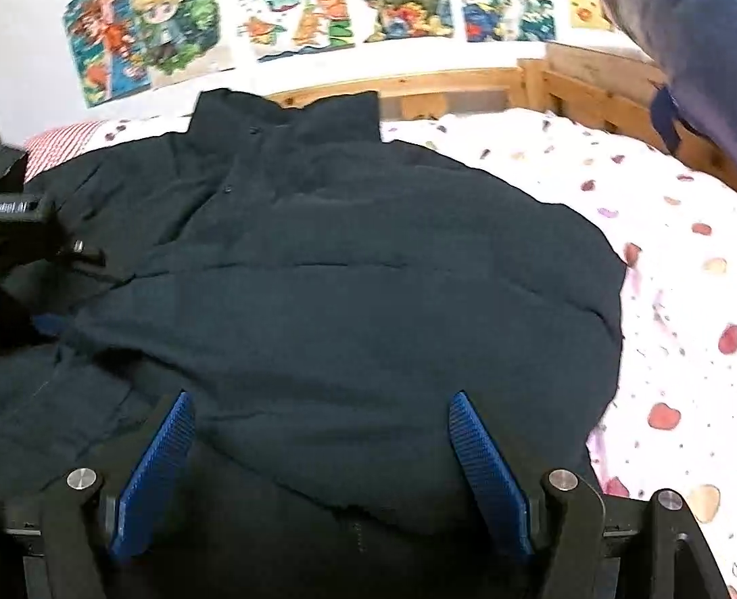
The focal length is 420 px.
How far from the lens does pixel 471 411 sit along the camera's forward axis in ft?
0.335

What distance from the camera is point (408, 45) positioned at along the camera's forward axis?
992 millimetres

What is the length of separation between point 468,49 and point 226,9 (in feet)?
2.245

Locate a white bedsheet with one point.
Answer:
(721, 302)

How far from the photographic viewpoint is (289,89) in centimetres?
107.6

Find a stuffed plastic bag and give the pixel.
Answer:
(735, 32)

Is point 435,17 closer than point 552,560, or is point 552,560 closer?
point 552,560

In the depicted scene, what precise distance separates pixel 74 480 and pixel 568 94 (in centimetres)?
100.7

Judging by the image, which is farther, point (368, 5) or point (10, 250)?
point (368, 5)

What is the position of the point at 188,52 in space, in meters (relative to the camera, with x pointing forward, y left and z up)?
(1.001, 0.512, 0.732)

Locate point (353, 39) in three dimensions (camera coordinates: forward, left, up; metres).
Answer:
(0.988, 0.025, 0.704)

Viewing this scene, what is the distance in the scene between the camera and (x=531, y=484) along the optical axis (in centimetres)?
7.6

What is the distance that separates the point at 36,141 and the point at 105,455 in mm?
794

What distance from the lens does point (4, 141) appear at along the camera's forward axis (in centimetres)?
114.5

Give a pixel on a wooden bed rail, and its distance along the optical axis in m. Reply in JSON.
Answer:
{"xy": [451, 89], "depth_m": 1.008}

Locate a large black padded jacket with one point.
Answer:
[349,302]

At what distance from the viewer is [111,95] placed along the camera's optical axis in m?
1.071

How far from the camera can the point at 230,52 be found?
100.6 cm

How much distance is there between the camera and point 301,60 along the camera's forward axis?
3.368 ft

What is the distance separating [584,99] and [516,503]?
0.888 m

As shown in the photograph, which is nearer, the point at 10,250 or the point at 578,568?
the point at 578,568
